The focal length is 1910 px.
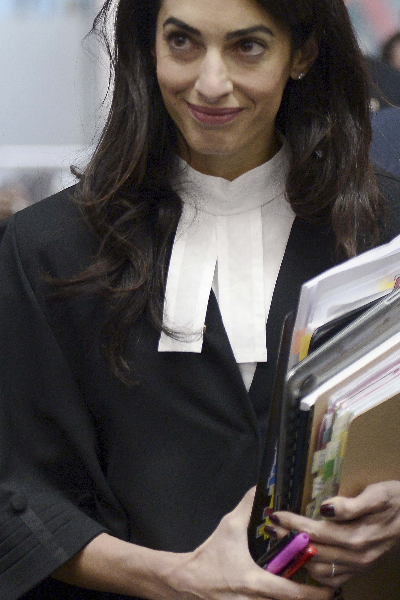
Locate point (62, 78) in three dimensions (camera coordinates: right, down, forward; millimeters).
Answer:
(-746, -1202, 10356)

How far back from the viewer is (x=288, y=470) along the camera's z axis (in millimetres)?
2288

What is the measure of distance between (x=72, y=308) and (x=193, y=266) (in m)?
0.20

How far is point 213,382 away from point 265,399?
0.27ft

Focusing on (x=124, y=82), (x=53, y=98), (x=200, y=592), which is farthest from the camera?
(x=53, y=98)

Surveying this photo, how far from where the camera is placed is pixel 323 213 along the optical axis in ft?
9.77

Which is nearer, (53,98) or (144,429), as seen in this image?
(144,429)

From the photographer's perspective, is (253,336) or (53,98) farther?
(53,98)

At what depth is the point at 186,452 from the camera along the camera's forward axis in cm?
276

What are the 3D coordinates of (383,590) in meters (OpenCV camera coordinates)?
(0.26, 0.41, 2.71)

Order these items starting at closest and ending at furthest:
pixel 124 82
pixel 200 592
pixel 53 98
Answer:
pixel 200 592, pixel 124 82, pixel 53 98

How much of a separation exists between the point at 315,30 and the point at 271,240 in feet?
1.09

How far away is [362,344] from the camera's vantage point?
2.33 metres

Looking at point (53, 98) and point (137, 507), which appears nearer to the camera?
point (137, 507)

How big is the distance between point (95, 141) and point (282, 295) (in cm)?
52

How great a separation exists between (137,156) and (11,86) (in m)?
7.60

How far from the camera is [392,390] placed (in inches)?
90.0

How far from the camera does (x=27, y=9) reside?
33.9 feet

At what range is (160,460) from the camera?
277 centimetres

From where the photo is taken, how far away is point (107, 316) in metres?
2.81

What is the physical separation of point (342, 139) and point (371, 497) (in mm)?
873

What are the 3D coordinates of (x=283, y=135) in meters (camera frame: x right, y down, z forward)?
(0.14, -0.27, 3.12)

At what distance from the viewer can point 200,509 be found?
2762 millimetres
